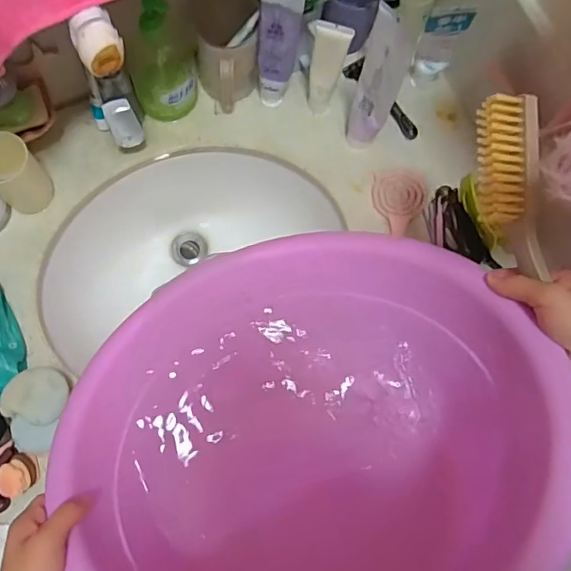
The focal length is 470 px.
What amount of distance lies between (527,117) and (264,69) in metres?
0.358

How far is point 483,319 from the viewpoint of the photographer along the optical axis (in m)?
0.417

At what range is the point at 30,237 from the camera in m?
0.613

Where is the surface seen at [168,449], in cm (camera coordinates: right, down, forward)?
(-12.5, 17.5, 47.8)

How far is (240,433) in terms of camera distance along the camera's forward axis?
0.515 m

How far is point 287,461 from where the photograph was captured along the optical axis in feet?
1.671

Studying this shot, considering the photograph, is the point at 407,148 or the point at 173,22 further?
the point at 407,148

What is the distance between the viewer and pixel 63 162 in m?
0.660

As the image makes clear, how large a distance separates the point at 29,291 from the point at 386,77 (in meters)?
0.511

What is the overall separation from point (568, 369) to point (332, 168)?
43.3cm

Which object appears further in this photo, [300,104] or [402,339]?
[300,104]

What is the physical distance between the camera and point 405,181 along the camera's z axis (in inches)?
26.81

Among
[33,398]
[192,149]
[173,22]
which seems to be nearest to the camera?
[33,398]

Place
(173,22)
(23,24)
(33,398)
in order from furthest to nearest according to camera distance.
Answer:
(173,22)
(33,398)
(23,24)

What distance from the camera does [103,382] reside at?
0.449 m

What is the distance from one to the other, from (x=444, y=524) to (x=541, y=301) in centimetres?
22.4

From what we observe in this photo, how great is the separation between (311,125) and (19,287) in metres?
0.463

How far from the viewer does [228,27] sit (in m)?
0.653

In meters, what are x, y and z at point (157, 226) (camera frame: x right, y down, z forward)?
(-0.213, -0.094, 0.778)

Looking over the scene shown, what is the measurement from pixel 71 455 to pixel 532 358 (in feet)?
1.248

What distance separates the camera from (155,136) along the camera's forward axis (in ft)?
2.233

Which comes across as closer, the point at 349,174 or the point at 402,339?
the point at 402,339

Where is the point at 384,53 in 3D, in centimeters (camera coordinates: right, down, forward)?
(10.2, -24.6, 56.3)
